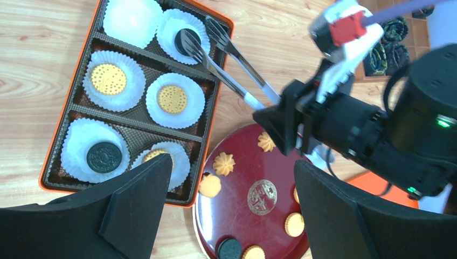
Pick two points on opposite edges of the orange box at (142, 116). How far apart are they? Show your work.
Physical size ≈ 20.2 cm
Edge pixels: (67, 92), (209, 139)
Size in pixels = √((209 - 67)² + (139 - 92)²) = 150 px
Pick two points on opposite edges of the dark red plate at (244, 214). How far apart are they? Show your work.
Physical size ≈ 23.0 cm
Edge pixels: (243, 127), (252, 245)
Size in pixels = √((252 - 243)² + (245 - 127)²) = 118 px
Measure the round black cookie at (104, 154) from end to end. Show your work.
Physical size ≈ 4.4 cm
Edge pixels: (104, 142), (104, 172)
Size in pixels = 172 - 142 = 30 px
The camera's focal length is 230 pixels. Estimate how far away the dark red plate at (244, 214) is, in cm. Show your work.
Depth = focal length · physical size / size in pixels = 230 · 23.0 / 118 = 44.8 cm
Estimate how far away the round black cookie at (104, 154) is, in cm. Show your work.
Depth = focal length · physical size / size in pixels = 230 · 4.4 / 30 = 33.7 cm
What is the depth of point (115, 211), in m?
0.081
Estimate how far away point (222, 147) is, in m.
0.435
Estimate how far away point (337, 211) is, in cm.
8.6
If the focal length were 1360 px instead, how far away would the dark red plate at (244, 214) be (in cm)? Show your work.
Depth = focal length · physical size / size in pixels = 1360 · 23.0 / 118 = 265.1 cm
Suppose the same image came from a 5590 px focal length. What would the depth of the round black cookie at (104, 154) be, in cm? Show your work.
Depth = focal length · physical size / size in pixels = 5590 · 4.4 / 30 = 819.9 cm
